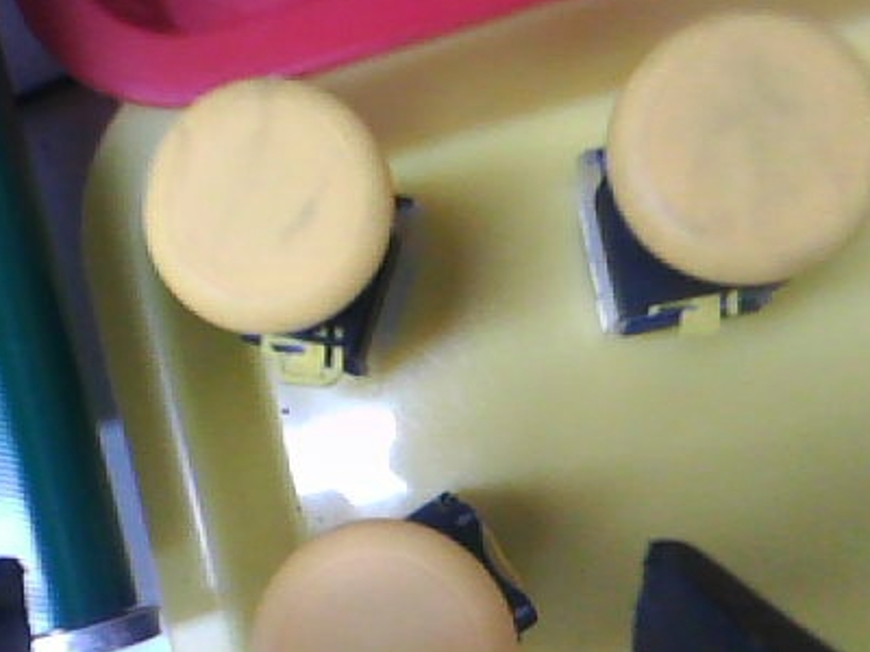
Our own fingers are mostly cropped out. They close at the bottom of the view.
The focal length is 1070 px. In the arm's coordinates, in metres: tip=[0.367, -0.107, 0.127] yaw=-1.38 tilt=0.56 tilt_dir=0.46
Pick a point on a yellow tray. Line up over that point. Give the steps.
Yellow tray: pixel (794, 477)
Where the gripper would land: (398, 611)
Gap right in the image: about 0.071 m
Gap up in the image: about 0.021 m
Image right, in the arm's axes = (cos(yaw), sin(yaw)) = (cos(-1.38), sin(-1.38)) = (0.190, -0.982)
Image up, in the arm's axes = (-sin(yaw), cos(yaw)) = (0.982, 0.190)
Move = gap right * image right + gap up * image up = 0.071 * (0.190, -0.982) + 0.021 * (0.982, 0.190) = (0.034, -0.066) m
New position = tip + move = (0.367, -0.107) + (0.034, -0.066) = (0.401, -0.173) m
Distance to move = sqrt(0.034^2 + (-0.066)^2) = 0.074 m
Lined up before moving (within 0.02 m)? 0.074 >= 0.02, so no
